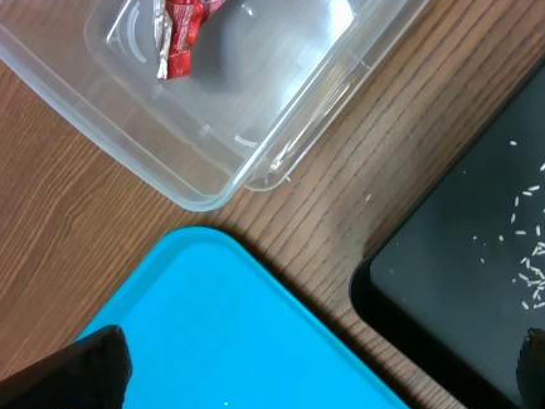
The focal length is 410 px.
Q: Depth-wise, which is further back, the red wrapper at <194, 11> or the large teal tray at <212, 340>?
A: the large teal tray
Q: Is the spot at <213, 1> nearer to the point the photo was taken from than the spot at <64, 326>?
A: yep
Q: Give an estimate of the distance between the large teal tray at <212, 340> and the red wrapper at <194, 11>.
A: 24.1 centimetres
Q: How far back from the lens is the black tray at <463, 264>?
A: 26.6 centimetres
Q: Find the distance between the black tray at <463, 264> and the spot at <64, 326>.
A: 33.6 centimetres
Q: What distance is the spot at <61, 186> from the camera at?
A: 35.9 centimetres
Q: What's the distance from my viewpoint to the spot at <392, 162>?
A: 27.4 centimetres
